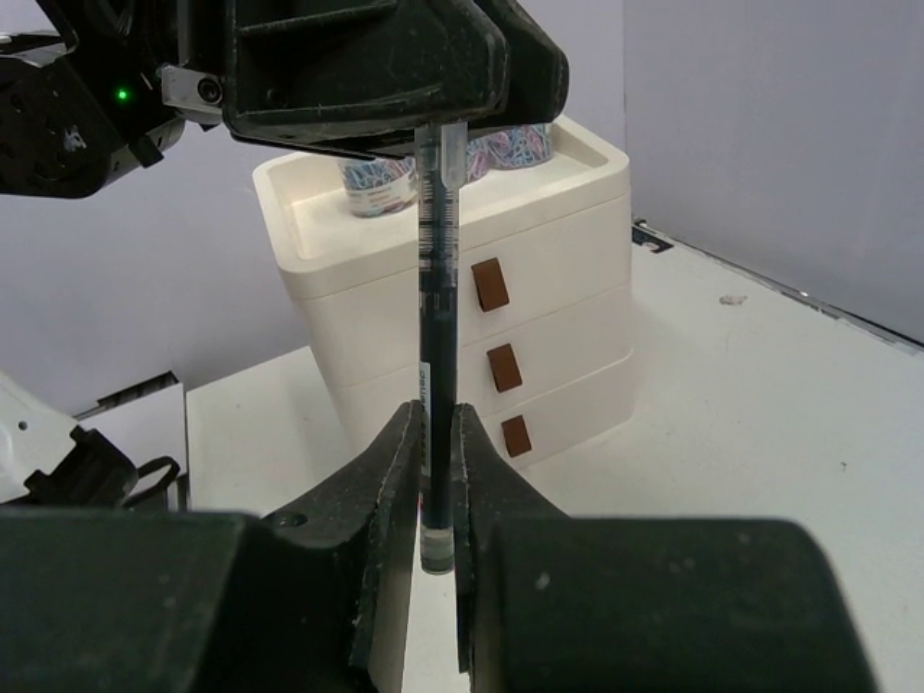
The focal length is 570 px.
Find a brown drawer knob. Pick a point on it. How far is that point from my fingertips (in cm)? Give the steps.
Where the fingertips would meet: at (438, 418), depth: about 14.9 cm
Brown drawer knob: at (488, 275), depth: about 40.8 cm
Ahead = object depth - fingertip depth = 40.8 - 14.9 = 25.9 cm
Right of the fingertips: about 2.5 cm
Down from the fingertips: about -7.4 cm
Distance = sqrt(ahead^2 + right^2 + down^2) = sqrt(25.9^2 + 2.5^2 + (-7.4)^2) = 27.1 cm
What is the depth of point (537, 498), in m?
0.086
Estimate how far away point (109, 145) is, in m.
0.228
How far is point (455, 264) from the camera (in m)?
0.139
